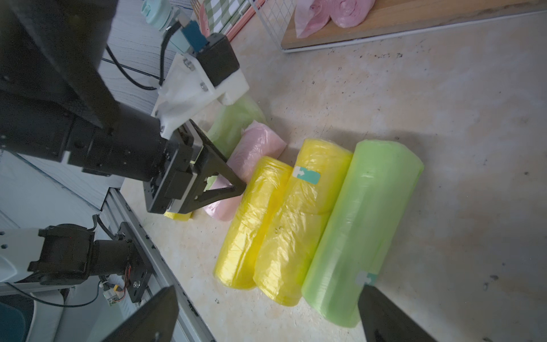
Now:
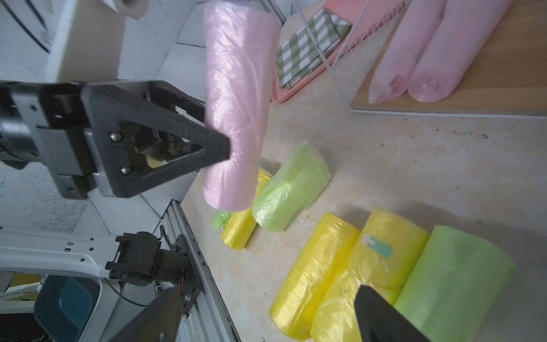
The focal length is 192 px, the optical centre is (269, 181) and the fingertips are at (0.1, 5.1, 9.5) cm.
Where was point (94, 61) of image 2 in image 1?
out of view
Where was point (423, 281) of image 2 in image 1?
[347, 197]
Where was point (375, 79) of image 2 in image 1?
[298, 6]
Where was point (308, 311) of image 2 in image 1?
[250, 258]
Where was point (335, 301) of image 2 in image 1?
[271, 240]
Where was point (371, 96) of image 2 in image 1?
[298, 29]
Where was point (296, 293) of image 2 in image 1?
[236, 244]
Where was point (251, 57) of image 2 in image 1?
out of view
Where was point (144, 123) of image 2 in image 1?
out of view
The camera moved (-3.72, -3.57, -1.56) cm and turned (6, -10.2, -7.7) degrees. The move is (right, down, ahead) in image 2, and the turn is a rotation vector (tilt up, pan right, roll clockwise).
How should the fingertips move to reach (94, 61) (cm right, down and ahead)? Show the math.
In image 1: out of view, so can't triangulate
Depth: about 11.8 cm
Right of the camera: about -10.8 cm
Down from the camera: about -6.9 cm
From the fingertips = (right, down, depth) - fingertips = (-10.8, -6.9, 11.8) - (0.1, 5.1, 9.5) = (-10.9, -12.0, 2.3) cm
Is that point where the fingertips would close? no
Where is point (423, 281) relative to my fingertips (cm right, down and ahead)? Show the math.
In image 1: (347, 197)
Lens distortion: small, but non-square pixels can throw off triangulation
Depth: about 14.6 cm
Right of the camera: about 11.7 cm
Down from the camera: about 7.1 cm
From the fingertips = (right, down, depth) - fingertips = (11.7, 7.1, 14.6) - (0.1, 5.1, 9.5) = (11.6, 2.0, 5.1) cm
Is that point where the fingertips would close? no
